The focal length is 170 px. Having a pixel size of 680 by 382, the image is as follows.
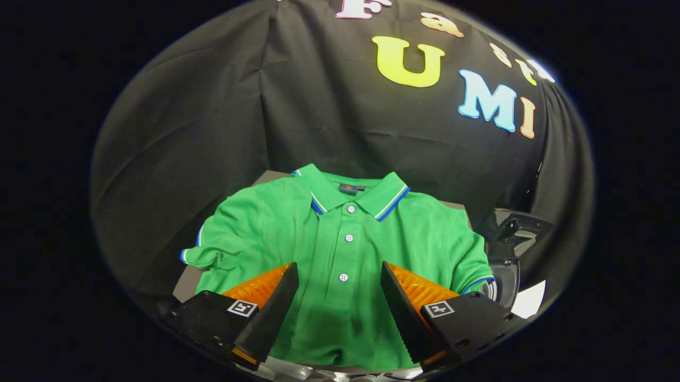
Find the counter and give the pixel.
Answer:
(186,281)

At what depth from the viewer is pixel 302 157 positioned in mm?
787

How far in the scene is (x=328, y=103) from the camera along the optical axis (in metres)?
0.624

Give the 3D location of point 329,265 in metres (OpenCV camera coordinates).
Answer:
(-0.017, 0.086, 0.180)

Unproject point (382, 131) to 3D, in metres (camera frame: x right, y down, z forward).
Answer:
(0.164, -0.331, 0.694)

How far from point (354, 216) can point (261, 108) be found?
0.673 m

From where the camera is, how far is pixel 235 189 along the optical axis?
633mm

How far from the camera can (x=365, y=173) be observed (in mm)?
842

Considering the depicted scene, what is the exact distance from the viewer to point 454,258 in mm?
178

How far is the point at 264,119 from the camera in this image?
0.611 metres

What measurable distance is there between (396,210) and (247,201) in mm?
202

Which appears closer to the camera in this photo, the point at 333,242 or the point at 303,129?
the point at 333,242

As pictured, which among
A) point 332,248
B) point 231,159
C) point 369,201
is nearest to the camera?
point 332,248

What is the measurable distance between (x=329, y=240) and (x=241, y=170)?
2.048 feet

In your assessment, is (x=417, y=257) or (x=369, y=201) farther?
(x=369, y=201)

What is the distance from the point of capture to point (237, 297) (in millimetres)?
73

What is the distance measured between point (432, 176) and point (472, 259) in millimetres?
715

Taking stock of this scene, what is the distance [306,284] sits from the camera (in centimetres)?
16.3
